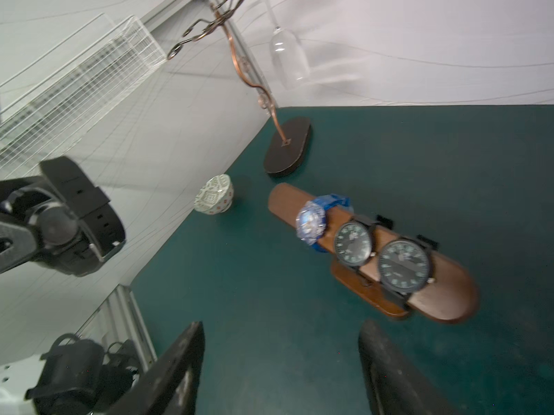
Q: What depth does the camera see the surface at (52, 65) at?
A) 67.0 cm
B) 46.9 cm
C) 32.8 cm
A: B)
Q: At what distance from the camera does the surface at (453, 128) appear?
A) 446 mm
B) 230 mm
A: A)
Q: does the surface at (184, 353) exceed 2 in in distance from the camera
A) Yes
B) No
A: A)
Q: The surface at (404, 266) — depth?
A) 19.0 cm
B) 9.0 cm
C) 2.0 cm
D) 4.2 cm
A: A)
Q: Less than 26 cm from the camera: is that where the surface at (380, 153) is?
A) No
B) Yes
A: A)
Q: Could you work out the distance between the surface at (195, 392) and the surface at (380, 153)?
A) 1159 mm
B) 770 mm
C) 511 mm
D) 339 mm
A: C)
